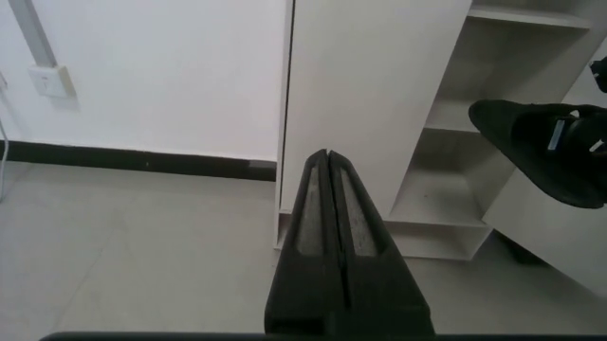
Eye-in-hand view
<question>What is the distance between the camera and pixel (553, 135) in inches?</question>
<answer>11.6 inches from the camera.</answer>
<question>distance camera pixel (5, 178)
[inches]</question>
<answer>Looks like 28.5 inches.</answer>
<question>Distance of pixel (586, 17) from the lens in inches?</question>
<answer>Maybe 17.2 inches.</answer>
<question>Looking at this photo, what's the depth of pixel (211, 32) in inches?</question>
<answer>It's about 24.2 inches away.</answer>
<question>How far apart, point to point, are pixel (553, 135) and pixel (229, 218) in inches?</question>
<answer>I get 23.6 inches.</answer>
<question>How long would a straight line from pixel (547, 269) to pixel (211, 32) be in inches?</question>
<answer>Around 36.3 inches.</answer>
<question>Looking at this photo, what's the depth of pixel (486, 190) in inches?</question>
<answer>I'd estimate 25.1 inches.</answer>
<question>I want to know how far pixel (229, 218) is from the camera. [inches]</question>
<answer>Roughly 27.9 inches from the viewpoint.</answer>
